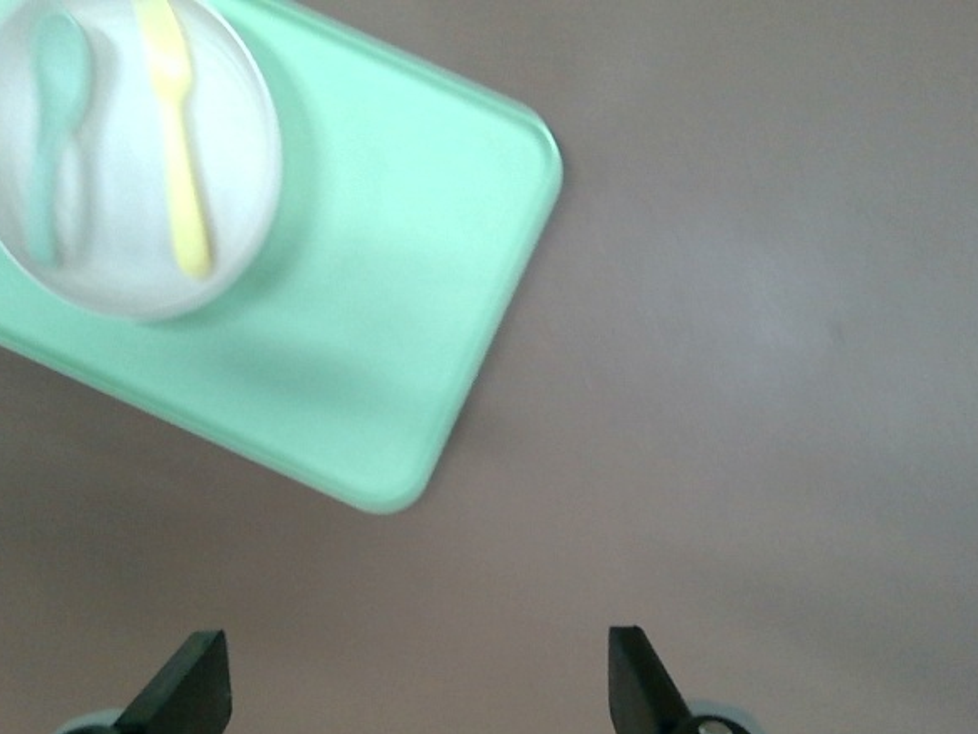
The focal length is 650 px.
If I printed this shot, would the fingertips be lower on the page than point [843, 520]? yes
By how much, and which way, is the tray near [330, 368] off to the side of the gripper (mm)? left by 71
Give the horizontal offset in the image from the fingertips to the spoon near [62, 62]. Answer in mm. left by 219
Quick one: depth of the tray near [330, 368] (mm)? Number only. 415
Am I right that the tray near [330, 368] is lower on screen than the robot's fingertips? no
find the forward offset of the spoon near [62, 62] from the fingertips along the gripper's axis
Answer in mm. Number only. 239
